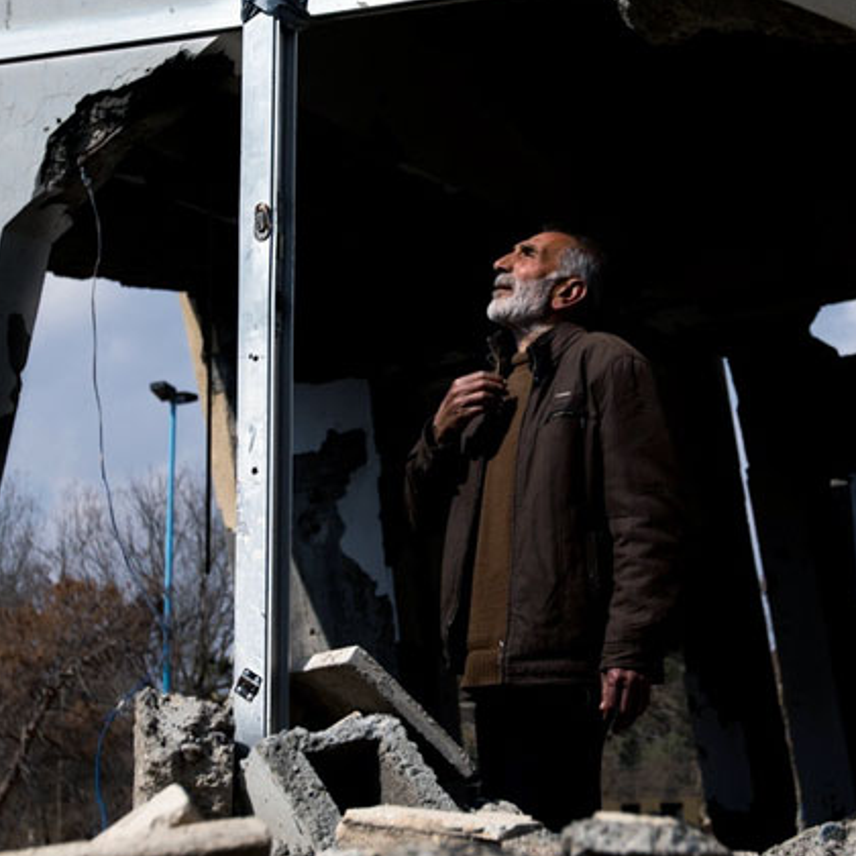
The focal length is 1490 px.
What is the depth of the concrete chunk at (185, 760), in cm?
331.4
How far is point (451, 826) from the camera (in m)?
2.66
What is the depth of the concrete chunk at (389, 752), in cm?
333.0
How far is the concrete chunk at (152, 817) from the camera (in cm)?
243.4
